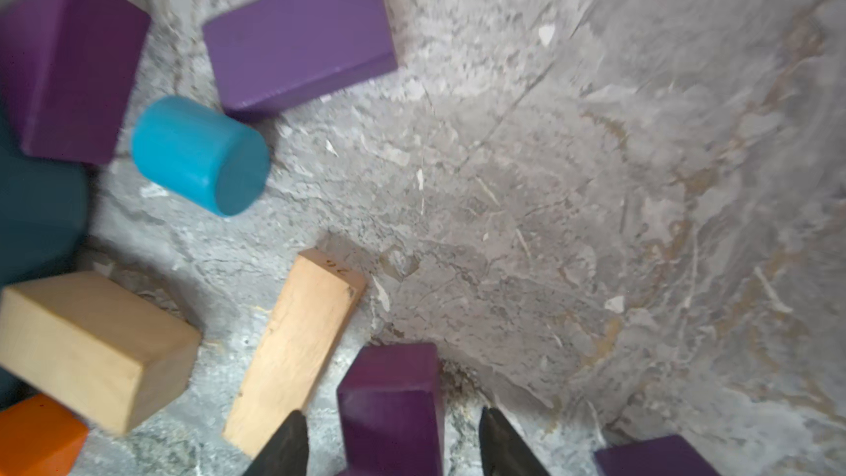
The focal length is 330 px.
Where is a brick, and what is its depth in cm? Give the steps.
Pixel: (388, 388)
Edges: (340, 418), (443, 411)
Apparent span = sqrt((443 - 340)^2 + (418 - 411)^2) = 103 px
Physical span: about 3.1 cm
Distance = focal length * physical span / apparent span = 330 * 3.1 / 103 = 9.9 cm
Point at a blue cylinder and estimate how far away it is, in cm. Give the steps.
Pixel: (199, 153)
Edges: (181, 195), (219, 113)
Apparent span = sqrt((219 - 181)^2 + (195 - 113)^2) = 90 px
Physical span: about 2.7 cm
Distance = focal length * physical span / apparent span = 330 * 2.7 / 90 = 9.9 cm
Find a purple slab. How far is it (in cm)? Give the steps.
Pixel: (304, 43)
Edges: (214, 72), (385, 9)
Apparent span = sqrt((385 - 214)^2 + (72 - 9)^2) = 182 px
Physical span: about 6.0 cm
Distance = focal length * physical span / apparent span = 330 * 6.0 / 182 = 10.9 cm
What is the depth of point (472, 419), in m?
0.12
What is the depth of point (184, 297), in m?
0.14
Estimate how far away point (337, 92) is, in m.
0.12
